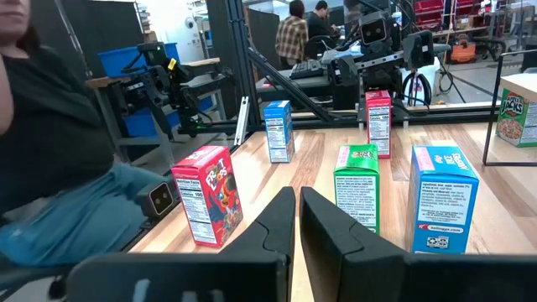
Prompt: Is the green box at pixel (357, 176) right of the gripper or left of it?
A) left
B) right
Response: B) right

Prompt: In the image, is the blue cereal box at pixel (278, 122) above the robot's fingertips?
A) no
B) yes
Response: B) yes

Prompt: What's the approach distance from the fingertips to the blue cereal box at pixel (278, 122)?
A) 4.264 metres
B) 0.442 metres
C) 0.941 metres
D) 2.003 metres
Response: B) 0.442 metres

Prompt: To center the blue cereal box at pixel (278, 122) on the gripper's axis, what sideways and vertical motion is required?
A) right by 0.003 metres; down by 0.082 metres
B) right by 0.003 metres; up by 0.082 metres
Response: A) right by 0.003 metres; down by 0.082 metres

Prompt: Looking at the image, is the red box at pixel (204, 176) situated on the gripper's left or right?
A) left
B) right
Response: A) left

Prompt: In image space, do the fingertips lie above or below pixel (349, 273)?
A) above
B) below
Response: A) above

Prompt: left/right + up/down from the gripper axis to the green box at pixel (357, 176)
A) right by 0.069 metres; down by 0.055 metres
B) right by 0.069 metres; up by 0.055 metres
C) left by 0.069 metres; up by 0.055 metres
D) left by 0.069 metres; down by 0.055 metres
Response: A) right by 0.069 metres; down by 0.055 metres

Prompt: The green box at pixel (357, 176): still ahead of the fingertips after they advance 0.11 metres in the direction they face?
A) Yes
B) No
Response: A) Yes

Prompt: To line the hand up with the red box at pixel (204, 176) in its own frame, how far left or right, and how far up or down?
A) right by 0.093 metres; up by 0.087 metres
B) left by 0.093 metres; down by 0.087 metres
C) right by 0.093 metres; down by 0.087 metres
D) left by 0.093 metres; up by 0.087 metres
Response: B) left by 0.093 metres; down by 0.087 metres

